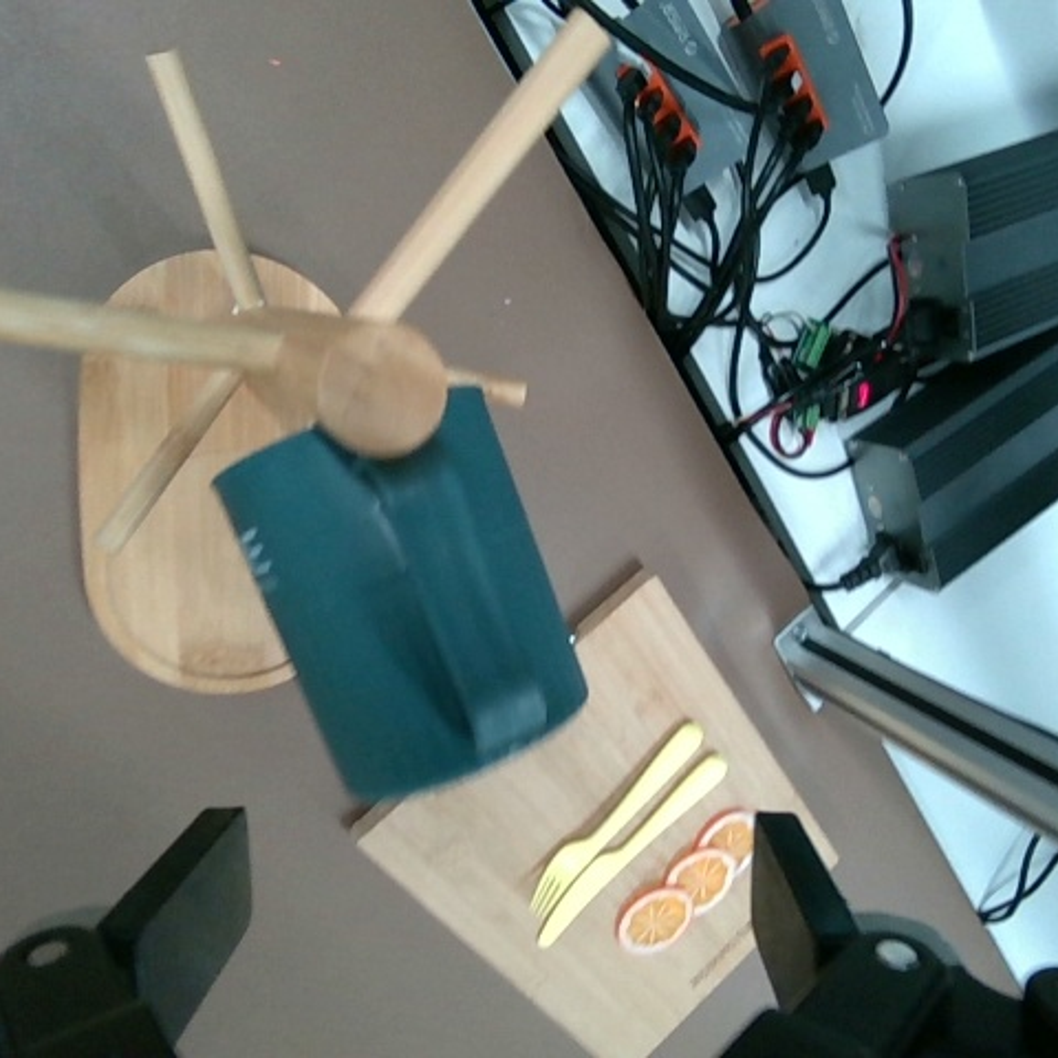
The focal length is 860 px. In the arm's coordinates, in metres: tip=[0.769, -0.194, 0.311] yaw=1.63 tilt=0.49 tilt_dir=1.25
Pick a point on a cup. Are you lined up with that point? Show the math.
Cup: pixel (402, 594)
Where the gripper would land: (262, 522)
Offset right in the image ≈ -0.010 m (measured in the arm's xy plane; from this camera angle, the point appears right of the landing spot)
Offset up in the image ≈ 0.051 m (measured in the arm's xy plane; from this camera angle, the point appears below the landing spot)
Image right, in the arm's axes = (cos(yaw), sin(yaw)) = (cos(1.63), sin(1.63)) = (-0.059, 0.998)
Image up, in the arm's axes = (-sin(yaw), cos(yaw)) = (-0.998, -0.059)
Move = offset right * image right + offset up * image up = -0.010 * (-0.059, 0.998) + 0.051 * (-0.998, -0.059) = (-0.050, -0.013) m
Goal = tip + move = (0.769, -0.194) + (-0.050, -0.013) = (0.719, -0.207) m
Length of the move = sqrt((-0.050)^2 + (-0.013)^2) = 0.052 m
Lined up (within 0.02 m)? 0.052 >= 0.02, so no
